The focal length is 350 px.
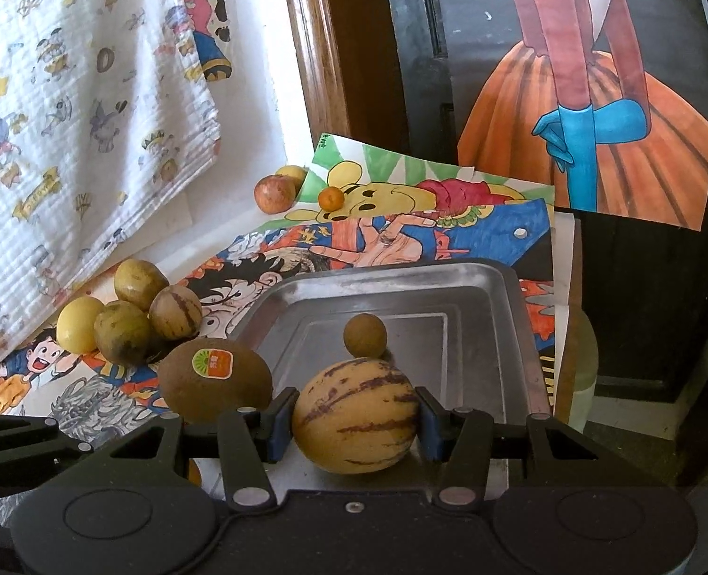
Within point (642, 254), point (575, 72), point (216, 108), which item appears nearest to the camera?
point (216, 108)

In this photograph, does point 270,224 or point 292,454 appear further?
point 270,224

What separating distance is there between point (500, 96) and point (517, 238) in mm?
493

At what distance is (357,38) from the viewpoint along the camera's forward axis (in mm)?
504

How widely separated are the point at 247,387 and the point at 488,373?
0.425 feet

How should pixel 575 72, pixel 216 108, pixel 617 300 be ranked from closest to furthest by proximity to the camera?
pixel 216 108
pixel 575 72
pixel 617 300

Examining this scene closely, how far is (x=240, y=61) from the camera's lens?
483mm

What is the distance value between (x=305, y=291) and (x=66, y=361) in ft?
0.893

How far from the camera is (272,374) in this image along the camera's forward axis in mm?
221

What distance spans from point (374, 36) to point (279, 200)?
37.9 centimetres

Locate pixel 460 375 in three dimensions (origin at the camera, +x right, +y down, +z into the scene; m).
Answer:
(0.060, 0.049, 0.187)

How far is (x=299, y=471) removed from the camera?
0.502 feet

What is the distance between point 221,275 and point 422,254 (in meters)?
0.217

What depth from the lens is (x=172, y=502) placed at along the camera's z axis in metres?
0.047

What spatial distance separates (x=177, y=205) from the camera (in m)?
0.456

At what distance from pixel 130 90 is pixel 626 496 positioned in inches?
21.26

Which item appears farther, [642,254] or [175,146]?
[642,254]

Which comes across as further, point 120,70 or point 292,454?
point 120,70

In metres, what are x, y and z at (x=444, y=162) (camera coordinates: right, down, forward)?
(0.195, -0.273, 0.711)

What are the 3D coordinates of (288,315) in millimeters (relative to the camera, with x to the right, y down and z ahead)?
(-52, 22, 278)

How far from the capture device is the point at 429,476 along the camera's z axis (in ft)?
0.424

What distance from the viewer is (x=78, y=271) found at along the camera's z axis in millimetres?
331

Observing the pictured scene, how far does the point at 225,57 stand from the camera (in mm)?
457
